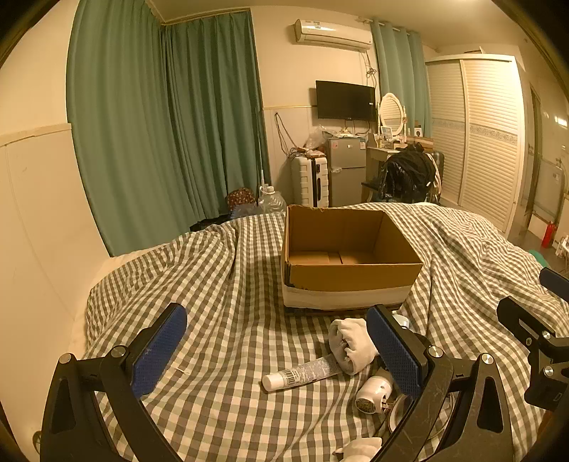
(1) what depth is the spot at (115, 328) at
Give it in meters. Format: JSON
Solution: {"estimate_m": 0.236}
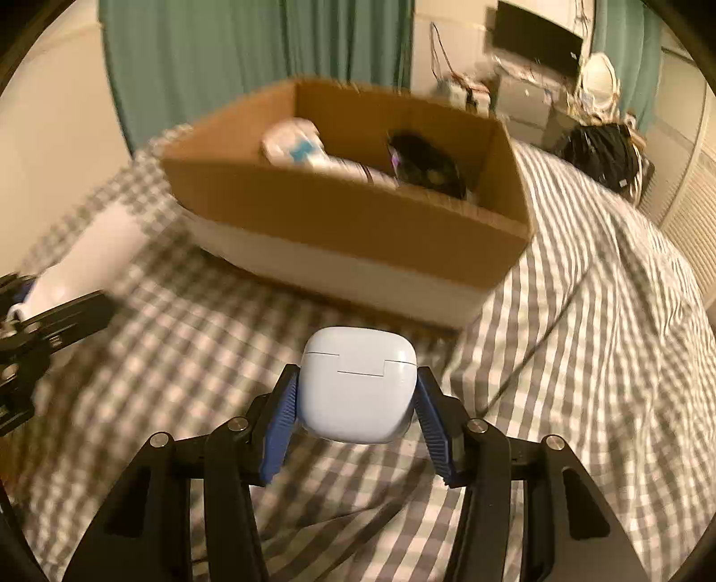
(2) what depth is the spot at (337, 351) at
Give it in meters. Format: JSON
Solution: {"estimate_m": 0.105}
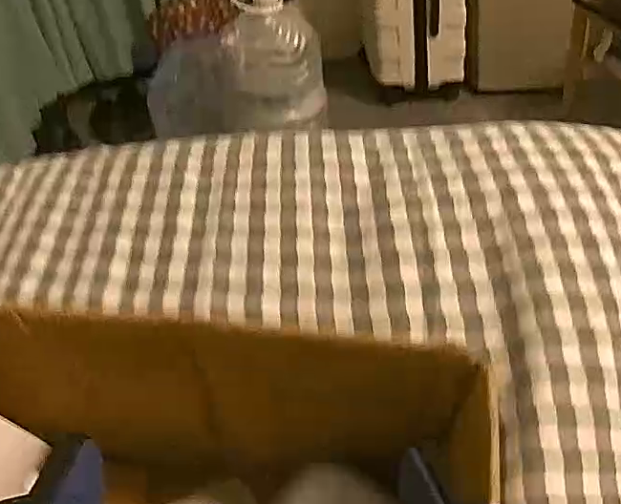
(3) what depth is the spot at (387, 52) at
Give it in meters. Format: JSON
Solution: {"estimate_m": 1.646}
